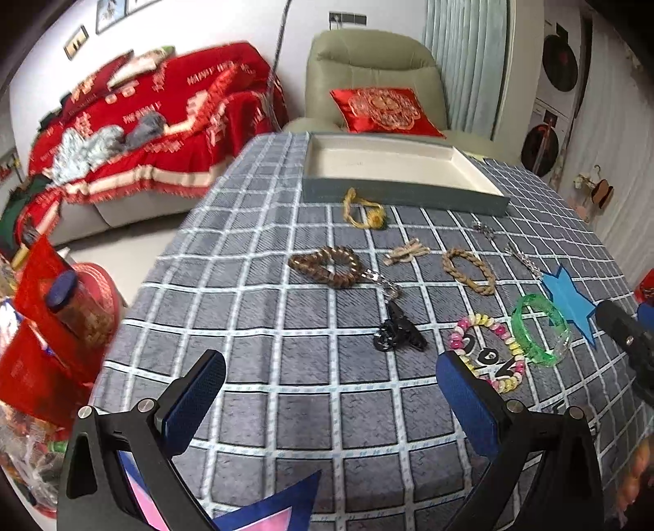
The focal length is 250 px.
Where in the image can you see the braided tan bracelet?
(467, 271)

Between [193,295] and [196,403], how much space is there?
14.4 cm

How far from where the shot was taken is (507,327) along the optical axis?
17.7 centimetres

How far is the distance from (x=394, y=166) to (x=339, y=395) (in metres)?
0.362

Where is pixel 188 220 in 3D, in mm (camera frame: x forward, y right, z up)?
(265, -171, 71)

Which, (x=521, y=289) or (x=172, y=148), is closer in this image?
(x=521, y=289)

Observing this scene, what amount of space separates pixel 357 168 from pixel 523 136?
55.01 inches

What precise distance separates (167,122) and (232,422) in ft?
5.551

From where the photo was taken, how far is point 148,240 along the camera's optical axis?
3.584 ft

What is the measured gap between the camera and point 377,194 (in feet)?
0.920

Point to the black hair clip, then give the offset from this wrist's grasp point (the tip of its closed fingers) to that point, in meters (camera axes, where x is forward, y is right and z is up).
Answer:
(399,332), offset (0.028, 0.046, 0.000)

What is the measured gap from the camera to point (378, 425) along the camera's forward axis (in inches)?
5.18

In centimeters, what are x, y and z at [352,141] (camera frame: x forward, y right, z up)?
(41.4, 4.1, 25.3)

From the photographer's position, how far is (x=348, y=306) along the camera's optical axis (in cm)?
19.2

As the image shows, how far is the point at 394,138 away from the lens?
0.410 meters

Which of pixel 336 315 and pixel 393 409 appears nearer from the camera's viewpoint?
pixel 393 409

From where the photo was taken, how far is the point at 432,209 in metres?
0.293

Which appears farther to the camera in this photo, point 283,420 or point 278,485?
point 283,420

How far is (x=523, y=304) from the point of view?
190 millimetres
